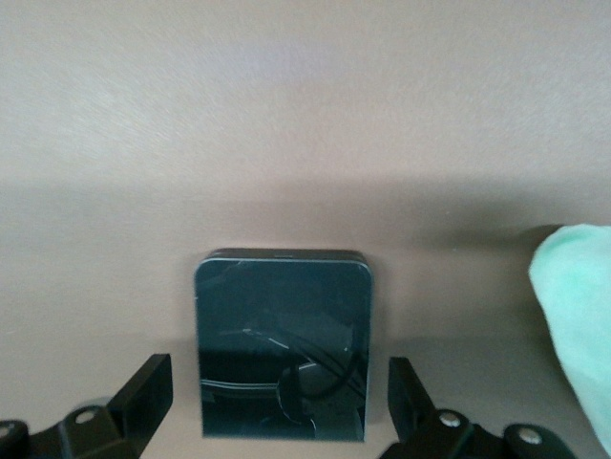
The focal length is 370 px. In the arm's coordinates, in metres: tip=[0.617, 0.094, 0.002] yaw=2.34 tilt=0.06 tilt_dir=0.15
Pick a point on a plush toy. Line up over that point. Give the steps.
Plush toy: pixel (577, 306)
Where the gripper would land: (283, 365)
Gap right in the picture ≈ 0.105 m
Gap up in the picture ≈ 0.038 m
Picture right, in the arm's axes = (cos(yaw), sin(yaw)) = (cos(2.34), sin(2.34)) = (-0.696, 0.718)
Picture up, in the arm's axes = (-sin(yaw), cos(yaw)) = (-0.718, -0.696)
Move = gap right · picture right + gap up · picture up = 0.105 · (-0.696, 0.718) + 0.038 · (-0.718, -0.696) = (-0.100, 0.049) m
Goal = tip + move = (0.617, 0.094) + (-0.100, 0.049) = (0.517, 0.143) m
Length of the move = √((-0.100)² + 0.049²) = 0.111 m
Lined up before moving (within 0.02 m)? 0.111 ≥ 0.02, so no
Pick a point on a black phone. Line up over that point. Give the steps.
Black phone: pixel (283, 345)
Where the gripper would land: (283, 365)
Gap right in the picture ≈ 0.001 m
Gap up in the picture ≈ 0.014 m
Picture right, in the arm's axes = (cos(yaw), sin(yaw)) = (cos(2.34), sin(2.34)) = (-0.696, 0.718)
Picture up, in the arm's axes = (-sin(yaw), cos(yaw)) = (-0.718, -0.696)
Move = gap right · picture right + gap up · picture up = 0.001 · (-0.696, 0.718) + 0.014 · (-0.718, -0.696) = (-0.011, -0.009) m
Goal = tip + move = (0.617, 0.094) + (-0.011, -0.009) = (0.606, 0.085) m
Length of the move = √((-0.011)² + (-0.009)²) = 0.014 m
Lined up before moving (within 0.02 m)? 0.014 < 0.02, so yes
